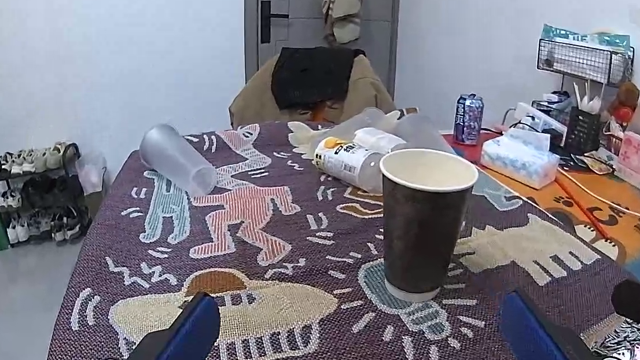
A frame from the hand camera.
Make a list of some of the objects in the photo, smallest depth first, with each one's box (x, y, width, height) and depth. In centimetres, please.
1. brown paper cup: [380, 149, 98, 153]; 28.1 cm
2. clear plastic cup: [139, 124, 79, 72]; 53.1 cm
3. clear plastic bottle: [314, 137, 69, 58]; 54.1 cm
4. tissue pack: [481, 132, 78, 57]; 63.0 cm
5. black wire basket: [537, 39, 97, 48]; 70.6 cm
6. blue soda can: [454, 93, 30, 52]; 77.6 cm
7. black pen holder: [563, 107, 38, 48]; 79.1 cm

